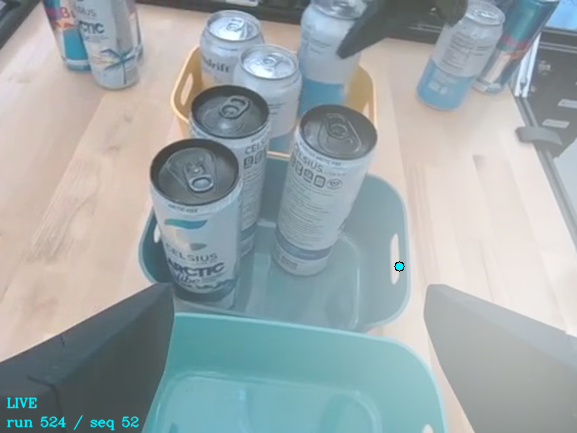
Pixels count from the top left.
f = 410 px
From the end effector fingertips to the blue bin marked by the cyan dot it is 9.4 inches.
